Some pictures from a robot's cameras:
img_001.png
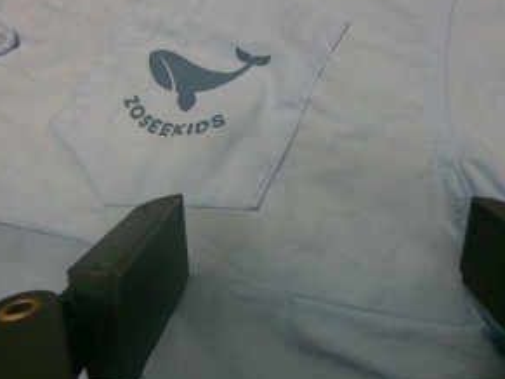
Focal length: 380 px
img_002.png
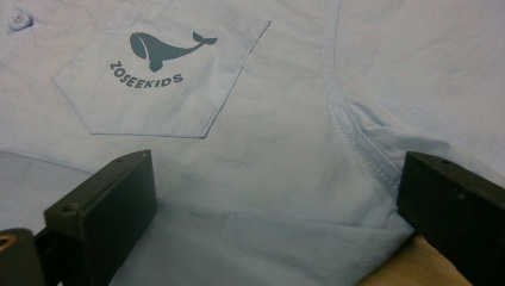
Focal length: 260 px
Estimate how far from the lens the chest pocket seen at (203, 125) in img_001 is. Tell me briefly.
13.1 centimetres from the camera.
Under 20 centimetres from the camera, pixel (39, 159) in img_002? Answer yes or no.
yes
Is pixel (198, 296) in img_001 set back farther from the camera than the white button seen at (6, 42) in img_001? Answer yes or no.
no
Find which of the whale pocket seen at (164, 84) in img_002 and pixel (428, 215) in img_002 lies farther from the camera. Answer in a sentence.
The whale pocket seen at (164, 84) in img_002 is deeper.
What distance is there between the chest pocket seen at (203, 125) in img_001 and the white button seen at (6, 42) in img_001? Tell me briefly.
10.1 centimetres or so.
